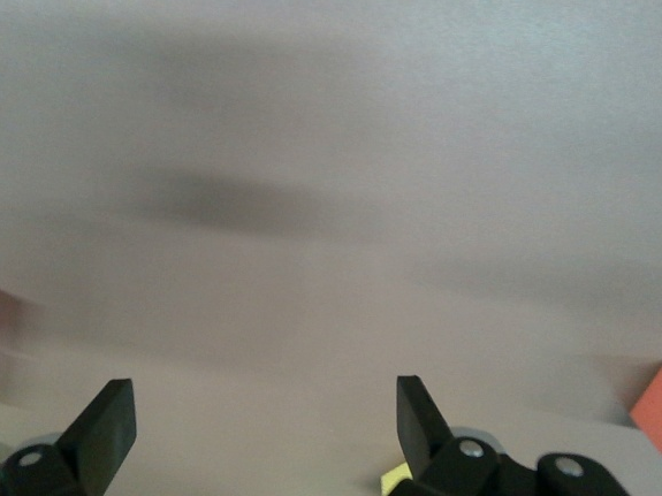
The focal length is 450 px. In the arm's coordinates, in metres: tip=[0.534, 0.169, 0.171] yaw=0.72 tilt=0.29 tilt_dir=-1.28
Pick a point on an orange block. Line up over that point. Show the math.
Orange block: at (643, 412)
Spot straight below the gripper: (308, 215)
Offset right in the image ≈ 0.271 m
Offset up in the image ≈ -0.159 m
Image right, in the arm's axes = (cos(yaw), sin(yaw)) = (cos(0.72), sin(0.72)) = (0.752, 0.659)
Image up, in the arm's axes = (-sin(yaw), cos(yaw)) = (-0.659, 0.752)
Move = offset right * image right + offset up * image up = 0.271 * (0.752, 0.659) + (-0.159) * (-0.659, 0.752) = (0.309, 0.059) m
Goal = tip + move = (0.534, 0.169) + (0.309, 0.059) = (0.843, 0.228) m
Distance to move = sqrt(0.309^2 + 0.059^2) = 0.315 m
Already lined up (within 0.02 m)? 0.315 >= 0.02, so no
